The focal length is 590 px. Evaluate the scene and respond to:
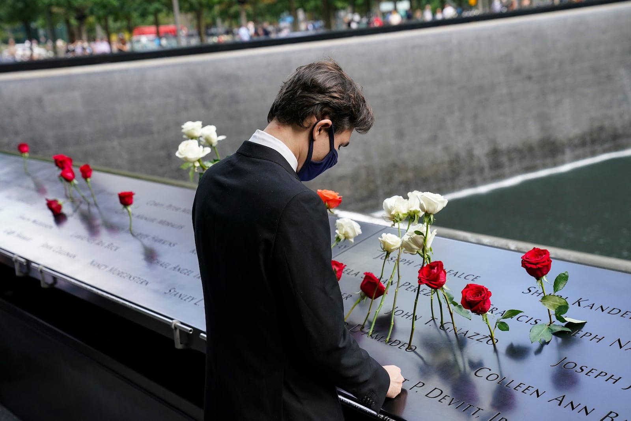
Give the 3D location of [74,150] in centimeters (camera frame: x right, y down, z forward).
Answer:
(-385, -96, 941)

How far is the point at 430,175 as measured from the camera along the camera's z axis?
44.2 feet

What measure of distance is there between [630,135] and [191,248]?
16.7 metres

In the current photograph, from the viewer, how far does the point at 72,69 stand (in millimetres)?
9594

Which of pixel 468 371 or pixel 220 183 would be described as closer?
pixel 220 183

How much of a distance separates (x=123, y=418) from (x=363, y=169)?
33.6ft

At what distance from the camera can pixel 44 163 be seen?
5133 millimetres

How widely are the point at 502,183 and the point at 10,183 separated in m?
11.9

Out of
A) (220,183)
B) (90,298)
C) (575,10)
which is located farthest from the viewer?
(575,10)

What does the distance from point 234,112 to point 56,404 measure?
8620mm

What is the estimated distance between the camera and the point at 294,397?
1312mm

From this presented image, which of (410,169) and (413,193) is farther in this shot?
(410,169)

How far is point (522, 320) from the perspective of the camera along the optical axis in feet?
6.01

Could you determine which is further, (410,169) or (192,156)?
(410,169)

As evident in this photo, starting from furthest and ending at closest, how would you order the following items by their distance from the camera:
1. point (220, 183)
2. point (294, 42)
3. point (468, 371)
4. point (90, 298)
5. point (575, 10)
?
point (575, 10)
point (294, 42)
point (90, 298)
point (468, 371)
point (220, 183)

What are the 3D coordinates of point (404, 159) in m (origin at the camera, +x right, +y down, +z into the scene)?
(1.98, -1.14, 13.11)

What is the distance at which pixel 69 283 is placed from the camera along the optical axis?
8.45 feet

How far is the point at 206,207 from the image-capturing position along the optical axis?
1331 mm

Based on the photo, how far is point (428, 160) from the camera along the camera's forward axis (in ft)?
44.1

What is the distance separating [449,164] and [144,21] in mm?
19361

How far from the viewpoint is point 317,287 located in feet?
3.96

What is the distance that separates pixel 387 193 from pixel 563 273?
11130mm

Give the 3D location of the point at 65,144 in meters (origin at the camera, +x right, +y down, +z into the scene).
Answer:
(-3.96, -1.04, 9.33)
